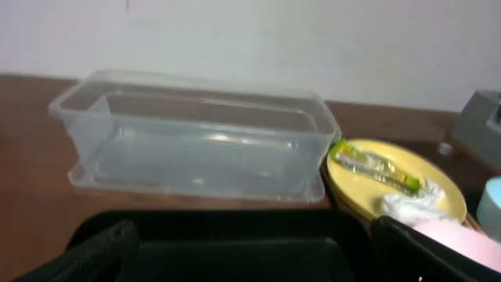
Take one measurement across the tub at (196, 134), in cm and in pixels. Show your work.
Physical span: about 29.1 cm
Edges: (65, 126), (329, 146)
Span in the image = sqrt((329 - 65)^2 + (146 - 126)^2) = 265 px
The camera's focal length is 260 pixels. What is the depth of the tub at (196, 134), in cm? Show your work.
Depth = focal length * physical span / span in the image = 260 * 29.1 / 265 = 28.6 cm
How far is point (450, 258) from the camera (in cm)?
6.2
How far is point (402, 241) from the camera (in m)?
0.077
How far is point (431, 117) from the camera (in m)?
0.619
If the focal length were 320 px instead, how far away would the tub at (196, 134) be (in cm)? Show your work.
Depth = focal length * physical span / span in the image = 320 * 29.1 / 265 = 35.1 cm
